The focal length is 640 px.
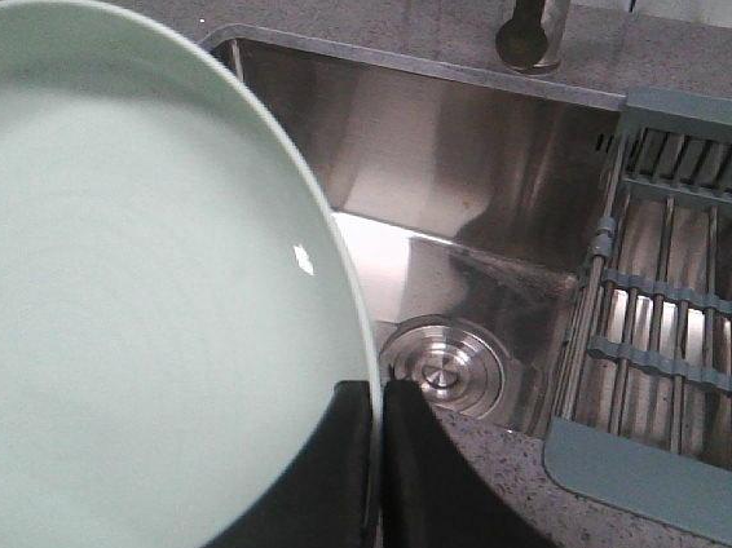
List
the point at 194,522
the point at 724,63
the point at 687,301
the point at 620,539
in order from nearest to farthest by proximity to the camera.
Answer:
the point at 194,522, the point at 620,539, the point at 687,301, the point at 724,63

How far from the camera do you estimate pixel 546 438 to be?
30.3 cm

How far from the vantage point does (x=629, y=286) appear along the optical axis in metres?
0.48

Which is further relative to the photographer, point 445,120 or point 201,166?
point 445,120

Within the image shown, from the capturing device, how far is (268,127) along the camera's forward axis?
0.12 m

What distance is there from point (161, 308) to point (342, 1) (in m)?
0.59

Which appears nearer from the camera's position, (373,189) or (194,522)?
(194,522)

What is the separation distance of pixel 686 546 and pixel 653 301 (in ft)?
0.77

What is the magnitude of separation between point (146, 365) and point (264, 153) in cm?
5.8

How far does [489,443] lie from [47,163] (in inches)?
8.75

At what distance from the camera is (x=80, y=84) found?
16.0cm

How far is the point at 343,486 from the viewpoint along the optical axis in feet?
0.27

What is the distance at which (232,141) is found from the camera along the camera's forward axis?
14.5cm

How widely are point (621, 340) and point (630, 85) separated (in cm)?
23.4

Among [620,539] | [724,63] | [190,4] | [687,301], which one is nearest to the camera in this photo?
[620,539]

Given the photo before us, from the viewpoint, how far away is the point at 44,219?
0.539 ft

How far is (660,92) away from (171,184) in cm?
49.1

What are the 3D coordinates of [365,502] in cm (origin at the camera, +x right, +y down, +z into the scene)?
(0.0, 3.2, 9.1)

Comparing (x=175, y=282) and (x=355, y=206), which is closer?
(x=175, y=282)

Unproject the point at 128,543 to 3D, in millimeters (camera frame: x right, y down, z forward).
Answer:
(-53, 60, 147)

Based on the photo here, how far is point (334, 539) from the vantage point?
6.9cm

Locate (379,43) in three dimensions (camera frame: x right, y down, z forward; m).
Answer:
(0.013, -0.217, 0.601)

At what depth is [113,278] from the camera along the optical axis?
0.16m
